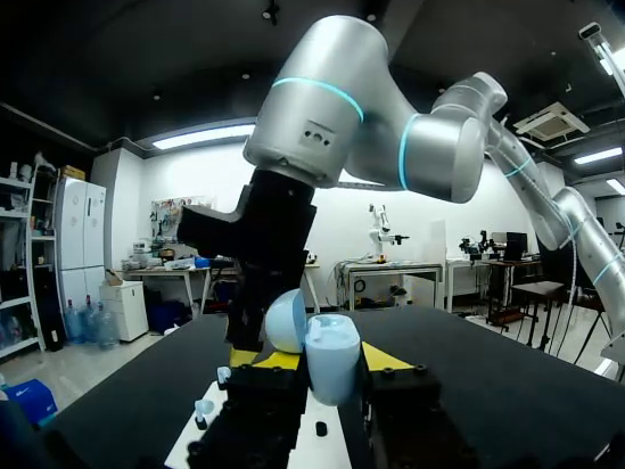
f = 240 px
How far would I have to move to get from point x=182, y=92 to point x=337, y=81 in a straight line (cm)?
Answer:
370.7 cm
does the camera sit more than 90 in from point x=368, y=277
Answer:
yes
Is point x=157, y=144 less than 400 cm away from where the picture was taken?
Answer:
yes
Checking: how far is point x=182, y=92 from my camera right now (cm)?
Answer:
266.7 cm
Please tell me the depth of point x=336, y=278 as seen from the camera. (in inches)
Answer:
114.1 in
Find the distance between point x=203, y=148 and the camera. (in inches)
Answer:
127.0 in
